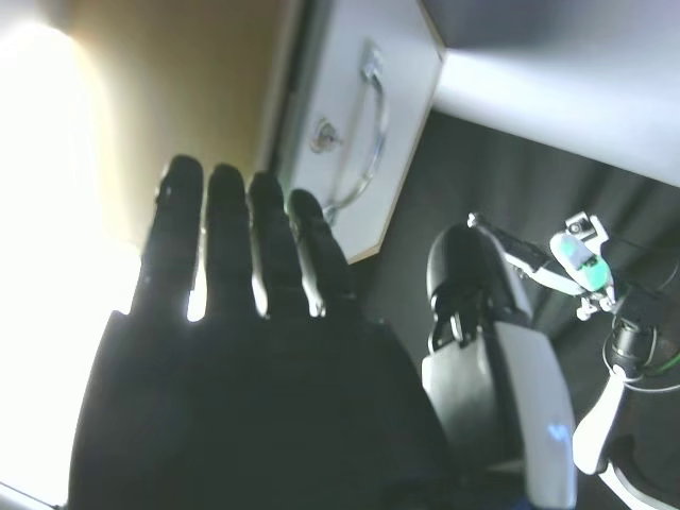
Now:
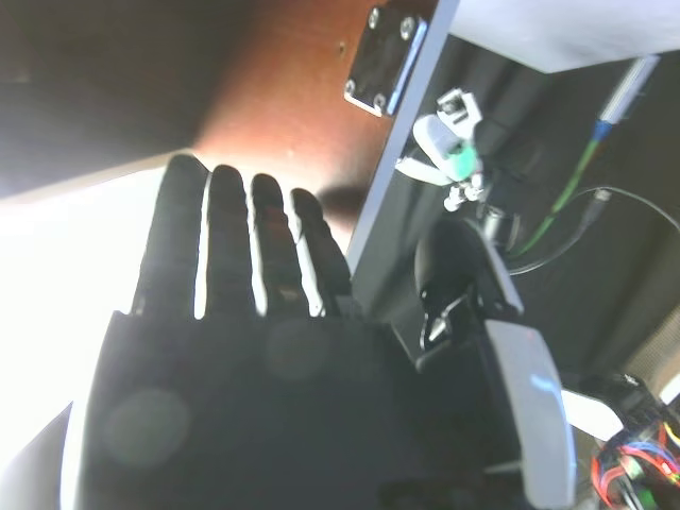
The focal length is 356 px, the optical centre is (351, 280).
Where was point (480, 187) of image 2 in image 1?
[613, 299]
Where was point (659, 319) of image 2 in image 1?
out of view
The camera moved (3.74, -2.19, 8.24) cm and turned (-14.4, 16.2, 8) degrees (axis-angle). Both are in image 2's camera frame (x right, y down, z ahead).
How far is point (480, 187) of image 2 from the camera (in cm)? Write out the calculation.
Match in image 1: (613, 299)
Lens distortion: small
Without the rotation = (613, 299) rotated by (14.4, -16.2, -8) degrees = (481, 186)
Shift in x = 481 - 480 = 1 px, too small to triangulate
Depth ≈ 47.9 cm
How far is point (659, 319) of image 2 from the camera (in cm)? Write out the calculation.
Match in image 1: out of view, so can't triangulate
Depth ≈ 109.2 cm
